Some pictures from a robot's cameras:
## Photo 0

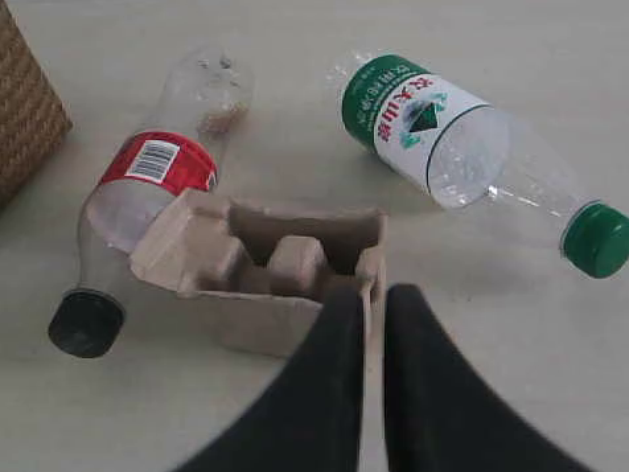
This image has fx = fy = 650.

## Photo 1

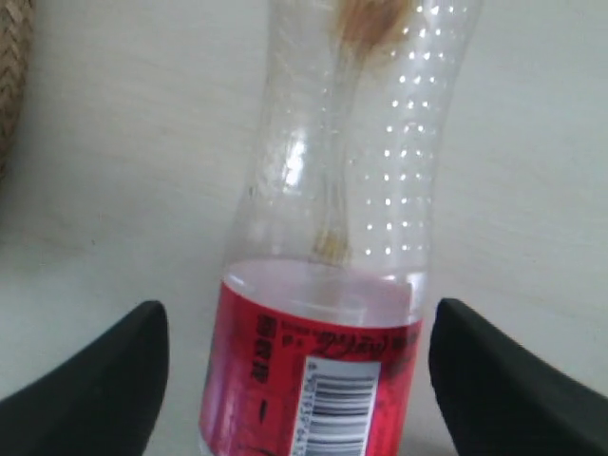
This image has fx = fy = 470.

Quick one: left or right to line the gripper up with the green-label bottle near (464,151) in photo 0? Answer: right
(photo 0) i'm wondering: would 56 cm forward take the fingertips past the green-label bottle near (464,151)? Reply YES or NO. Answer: YES
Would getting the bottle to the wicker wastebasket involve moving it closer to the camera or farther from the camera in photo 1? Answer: farther
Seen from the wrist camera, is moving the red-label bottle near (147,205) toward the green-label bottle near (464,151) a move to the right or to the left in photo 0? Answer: right
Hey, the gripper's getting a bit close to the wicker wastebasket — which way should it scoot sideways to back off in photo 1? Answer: right
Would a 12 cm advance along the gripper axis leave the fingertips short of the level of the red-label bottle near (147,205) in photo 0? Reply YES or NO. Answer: YES
